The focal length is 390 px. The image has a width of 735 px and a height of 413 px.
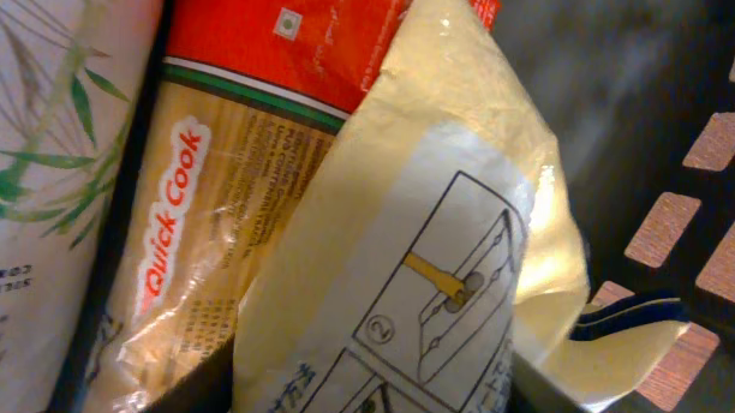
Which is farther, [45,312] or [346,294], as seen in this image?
[45,312]

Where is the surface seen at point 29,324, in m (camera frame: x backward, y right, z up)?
(-0.092, -0.081, -0.028)

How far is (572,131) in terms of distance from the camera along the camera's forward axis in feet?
0.456

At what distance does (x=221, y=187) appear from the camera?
8.7cm

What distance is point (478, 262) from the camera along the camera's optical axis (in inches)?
2.76

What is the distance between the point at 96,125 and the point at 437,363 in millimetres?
90

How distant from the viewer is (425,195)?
71 millimetres

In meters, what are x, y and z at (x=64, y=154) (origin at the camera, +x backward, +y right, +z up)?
(-0.085, -0.067, 0.012)

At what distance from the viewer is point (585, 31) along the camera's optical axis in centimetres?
13.2

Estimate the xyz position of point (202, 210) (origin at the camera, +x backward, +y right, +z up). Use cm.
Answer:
(-8.8, -3.7, -0.1)

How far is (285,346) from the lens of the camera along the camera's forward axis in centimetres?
7.1

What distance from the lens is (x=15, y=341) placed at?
0.295 ft

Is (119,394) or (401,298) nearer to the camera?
(401,298)

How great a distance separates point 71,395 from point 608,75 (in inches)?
7.80

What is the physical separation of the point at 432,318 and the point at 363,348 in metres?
0.013

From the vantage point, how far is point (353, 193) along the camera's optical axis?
0.240 feet

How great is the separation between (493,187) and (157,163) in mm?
74

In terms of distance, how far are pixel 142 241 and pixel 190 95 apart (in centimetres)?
3.7

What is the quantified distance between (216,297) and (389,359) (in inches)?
1.73

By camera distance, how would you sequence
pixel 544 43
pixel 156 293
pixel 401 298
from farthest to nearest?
pixel 544 43, pixel 156 293, pixel 401 298

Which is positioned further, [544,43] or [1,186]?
[544,43]

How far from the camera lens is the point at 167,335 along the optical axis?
0.090m

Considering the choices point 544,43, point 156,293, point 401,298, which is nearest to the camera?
point 401,298
